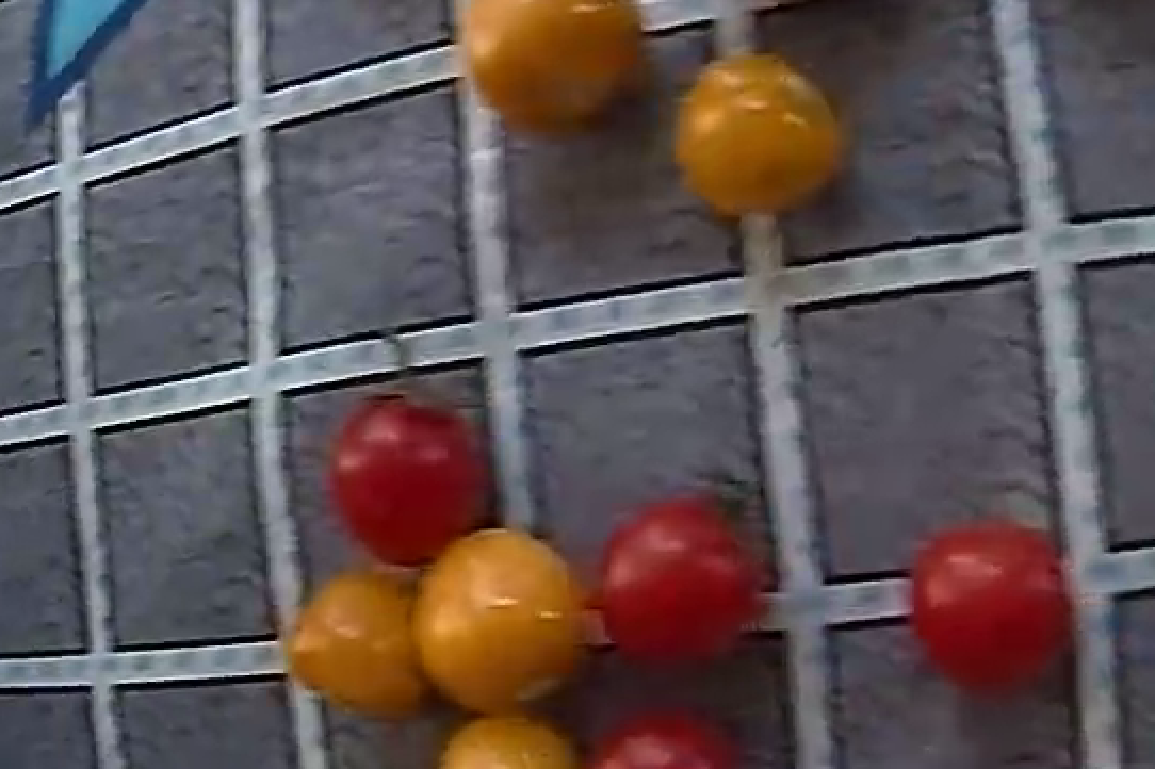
Judging by the image, how wide do you think the yellow tomato seen at <491, 603> is? In cm, please.
Roughly 2.3 cm
Can I get the width of the red cherry tomato seen at <989, 584>? In cm, please.
Roughly 2.0 cm
The red cherry tomato seen at <989, 584> and the yellow tomato seen at <491, 603>: distance? In cm, please.
Roughly 6.4 cm
What's the camera's distance to the yellow tomato seen at <491, 603>? In cm, please.
Roughly 17.0 cm
